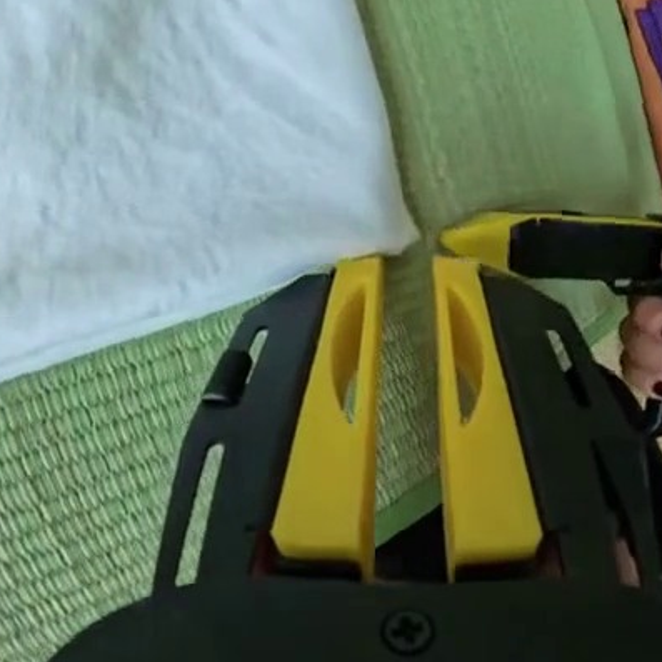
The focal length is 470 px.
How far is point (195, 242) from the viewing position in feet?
0.496

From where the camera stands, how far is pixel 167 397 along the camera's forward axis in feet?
0.538

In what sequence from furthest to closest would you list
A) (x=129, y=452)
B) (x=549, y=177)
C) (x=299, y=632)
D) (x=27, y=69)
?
(x=549, y=177) > (x=129, y=452) > (x=27, y=69) > (x=299, y=632)

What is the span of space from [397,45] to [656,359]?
8.71 inches

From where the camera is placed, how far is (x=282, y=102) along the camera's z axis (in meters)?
0.167

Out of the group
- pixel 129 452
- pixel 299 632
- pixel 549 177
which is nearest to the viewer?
pixel 299 632

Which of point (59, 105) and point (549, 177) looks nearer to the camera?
point (59, 105)

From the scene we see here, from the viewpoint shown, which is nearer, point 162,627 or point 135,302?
point 162,627

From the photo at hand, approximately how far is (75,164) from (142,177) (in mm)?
22

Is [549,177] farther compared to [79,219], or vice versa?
[549,177]

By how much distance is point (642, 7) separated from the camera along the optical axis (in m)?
0.508

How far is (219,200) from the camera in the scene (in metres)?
0.156

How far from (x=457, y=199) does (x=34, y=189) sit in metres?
0.209

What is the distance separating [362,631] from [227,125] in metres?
0.157

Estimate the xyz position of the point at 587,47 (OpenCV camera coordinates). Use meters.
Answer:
(0.275, -0.310, 0.404)

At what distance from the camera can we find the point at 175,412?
165 mm

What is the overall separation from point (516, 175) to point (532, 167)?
28mm

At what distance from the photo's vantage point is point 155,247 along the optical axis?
0.145 meters

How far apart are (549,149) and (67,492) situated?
0.375 meters

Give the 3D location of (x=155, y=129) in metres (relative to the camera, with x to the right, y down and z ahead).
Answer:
(-0.060, -0.065, 0.144)

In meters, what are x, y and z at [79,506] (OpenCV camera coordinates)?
(-0.085, 0.059, 0.143)

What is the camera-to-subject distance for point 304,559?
6.8cm

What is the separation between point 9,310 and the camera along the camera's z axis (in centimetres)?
12.2
